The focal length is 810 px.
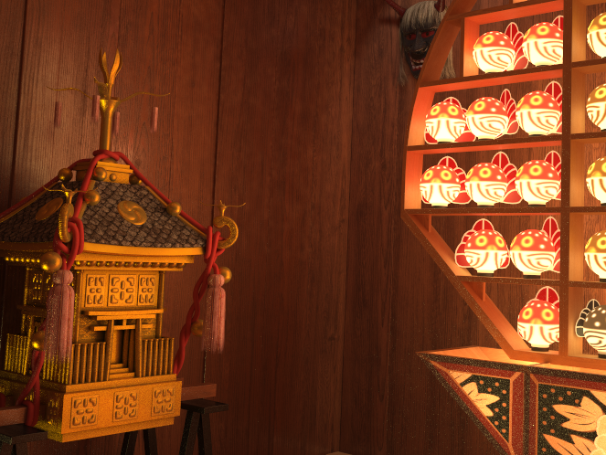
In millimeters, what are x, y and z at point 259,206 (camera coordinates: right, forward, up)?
(-179, 3367, 86)

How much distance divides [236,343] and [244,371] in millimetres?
126

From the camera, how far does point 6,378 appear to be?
2.42m

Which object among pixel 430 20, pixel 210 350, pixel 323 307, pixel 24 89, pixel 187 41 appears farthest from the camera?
pixel 323 307

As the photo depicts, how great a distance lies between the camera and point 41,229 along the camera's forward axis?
227 centimetres

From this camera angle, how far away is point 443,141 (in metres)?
2.72

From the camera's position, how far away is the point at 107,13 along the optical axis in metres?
2.84

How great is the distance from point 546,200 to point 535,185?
0.24ft

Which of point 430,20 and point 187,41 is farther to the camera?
point 430,20

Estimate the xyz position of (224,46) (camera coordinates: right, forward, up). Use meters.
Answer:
(-0.31, 3.21, 0.72)

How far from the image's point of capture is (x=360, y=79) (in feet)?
12.4

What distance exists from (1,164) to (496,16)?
165 cm

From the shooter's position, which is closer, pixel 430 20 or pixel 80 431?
pixel 80 431

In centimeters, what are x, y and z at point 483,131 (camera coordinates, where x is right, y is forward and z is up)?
(59, 259, 31)

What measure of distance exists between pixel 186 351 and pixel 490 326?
1186 mm

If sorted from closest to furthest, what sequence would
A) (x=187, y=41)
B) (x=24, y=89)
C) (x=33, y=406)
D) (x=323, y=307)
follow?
(x=33, y=406), (x=24, y=89), (x=187, y=41), (x=323, y=307)

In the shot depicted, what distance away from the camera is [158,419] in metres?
2.42

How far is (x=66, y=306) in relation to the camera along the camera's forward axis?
6.86 ft

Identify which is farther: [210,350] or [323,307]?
[323,307]

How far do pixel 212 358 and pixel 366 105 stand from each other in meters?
1.37

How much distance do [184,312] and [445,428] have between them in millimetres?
1182

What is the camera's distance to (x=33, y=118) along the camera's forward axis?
2644 mm

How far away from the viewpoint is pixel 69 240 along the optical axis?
6.95 ft
